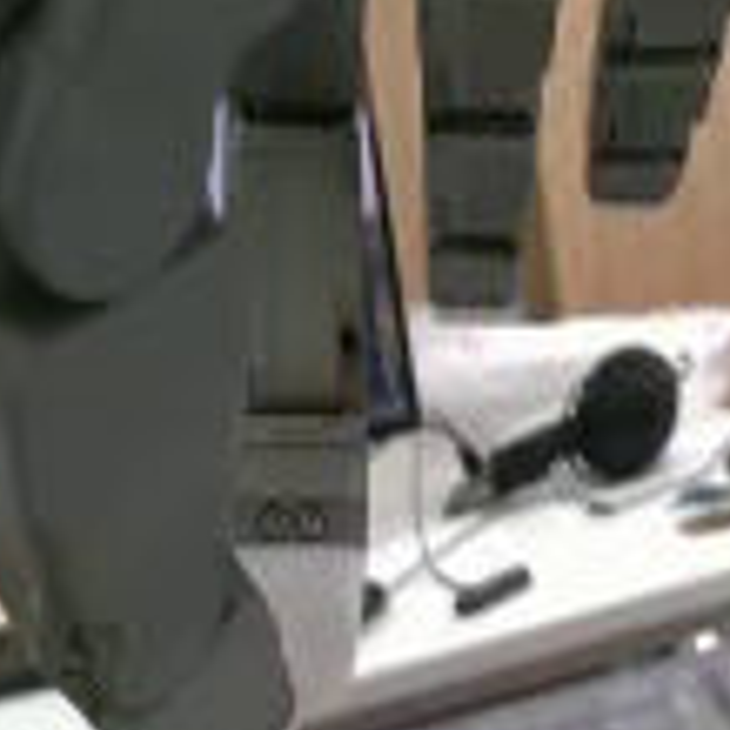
Would the spot at pixel (431, 371) be farther from the viewpoint than the spot at pixel (378, 699)? Answer yes or no.
yes
Would the spot at pixel (719, 190) be farther from the viewpoint than the spot at pixel (478, 405)? Answer yes or no.
yes
Would the spot at pixel (445, 693) be farther from the viewpoint than the spot at pixel (378, 23)? Answer yes or no.
no
Find the distance between the spot at pixel (579, 619) and the camera. I need it in centimeters. Just the number.
62.5
How far does the spot at pixel (445, 693) sit from the spot at pixel (719, 190)? I need it in centimeters. Just the number.
207.0
Say how far the spot at pixel (478, 405) is from the spot at pixel (378, 699). I need it in centimeters. Just the number.
44.6
